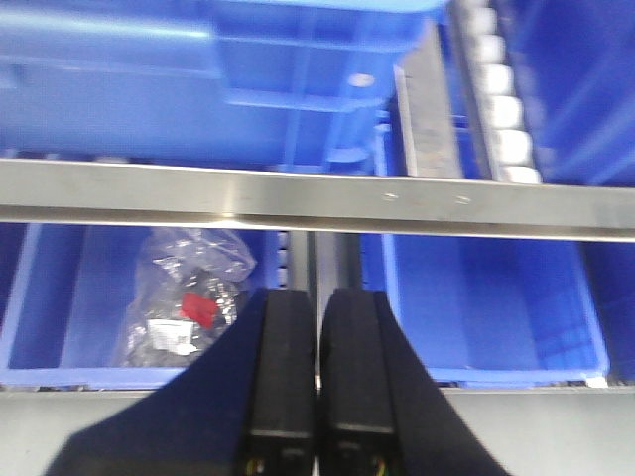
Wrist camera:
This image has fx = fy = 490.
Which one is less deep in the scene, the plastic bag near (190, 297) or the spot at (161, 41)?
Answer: The spot at (161, 41).
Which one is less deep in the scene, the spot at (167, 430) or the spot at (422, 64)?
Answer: The spot at (167, 430).
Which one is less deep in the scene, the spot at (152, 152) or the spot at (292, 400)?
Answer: The spot at (292, 400).
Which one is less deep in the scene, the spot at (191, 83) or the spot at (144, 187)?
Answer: The spot at (191, 83).
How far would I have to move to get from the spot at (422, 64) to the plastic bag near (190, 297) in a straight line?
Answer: 521 mm.
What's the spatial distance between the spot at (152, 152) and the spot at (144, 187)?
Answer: 32 mm.
